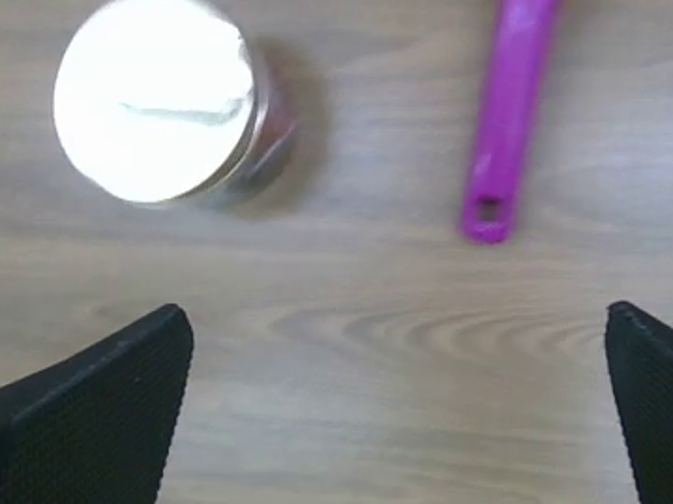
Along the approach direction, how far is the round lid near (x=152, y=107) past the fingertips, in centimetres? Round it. The forward distance from the fingertips along the approach axis to the round lid near (x=152, y=107) is 14 centimetres.
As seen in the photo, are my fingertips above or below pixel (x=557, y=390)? The fingertips appear above pixel (x=557, y=390) in the photo.
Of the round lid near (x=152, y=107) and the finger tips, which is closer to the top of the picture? The round lid near (x=152, y=107) is closer to the top edge than the finger tips.
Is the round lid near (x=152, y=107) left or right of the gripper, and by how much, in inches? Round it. The sideways correction needed to align the end effector with the round lid near (x=152, y=107) is 4 inches left.
